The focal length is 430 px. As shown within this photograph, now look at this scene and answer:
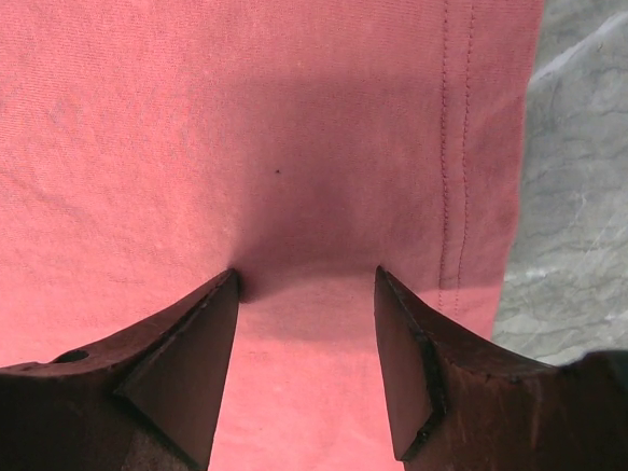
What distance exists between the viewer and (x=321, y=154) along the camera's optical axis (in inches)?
4.90

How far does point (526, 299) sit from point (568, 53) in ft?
0.287

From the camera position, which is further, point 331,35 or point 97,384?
point 331,35

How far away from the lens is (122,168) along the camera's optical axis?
0.128m

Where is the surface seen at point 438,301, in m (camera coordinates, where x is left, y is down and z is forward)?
(-0.046, 0.024, 0.155)

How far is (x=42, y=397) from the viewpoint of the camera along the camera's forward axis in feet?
0.157

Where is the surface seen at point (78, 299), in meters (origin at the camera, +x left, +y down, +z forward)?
(0.088, 0.024, 0.159)

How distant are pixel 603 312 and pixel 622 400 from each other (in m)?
0.157

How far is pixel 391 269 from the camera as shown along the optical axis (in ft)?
0.484

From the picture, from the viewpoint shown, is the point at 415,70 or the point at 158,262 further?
the point at 158,262

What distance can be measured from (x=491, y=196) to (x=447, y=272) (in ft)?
0.103

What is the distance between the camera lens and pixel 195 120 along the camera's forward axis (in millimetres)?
119

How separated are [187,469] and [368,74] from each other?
106 mm

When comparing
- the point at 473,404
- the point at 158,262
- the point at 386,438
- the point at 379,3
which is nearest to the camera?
the point at 473,404

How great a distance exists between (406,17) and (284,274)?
0.088 metres

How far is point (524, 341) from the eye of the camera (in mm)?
169

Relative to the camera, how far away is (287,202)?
134mm

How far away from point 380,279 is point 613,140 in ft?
0.261

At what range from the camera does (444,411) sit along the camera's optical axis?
6.3cm

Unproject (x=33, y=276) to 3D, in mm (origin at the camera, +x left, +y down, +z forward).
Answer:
(101, 15, 152)

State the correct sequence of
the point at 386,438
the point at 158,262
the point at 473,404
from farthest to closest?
the point at 386,438
the point at 158,262
the point at 473,404

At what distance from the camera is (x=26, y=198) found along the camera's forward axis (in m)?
0.134

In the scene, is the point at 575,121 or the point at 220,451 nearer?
the point at 575,121
